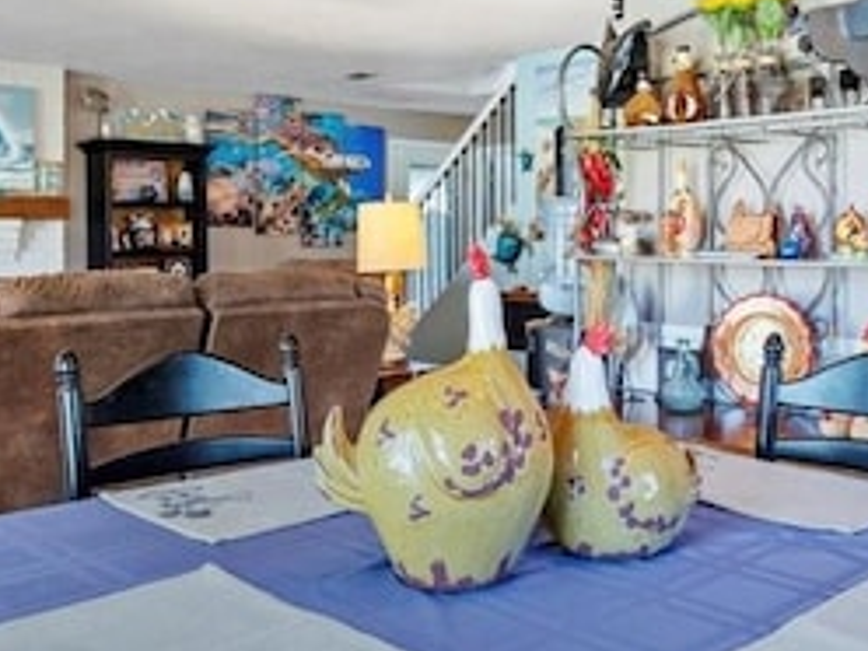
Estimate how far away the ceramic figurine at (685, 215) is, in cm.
282.4
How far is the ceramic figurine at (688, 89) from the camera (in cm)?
276.8
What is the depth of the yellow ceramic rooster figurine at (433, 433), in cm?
102.3
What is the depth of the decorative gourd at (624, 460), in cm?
112.8
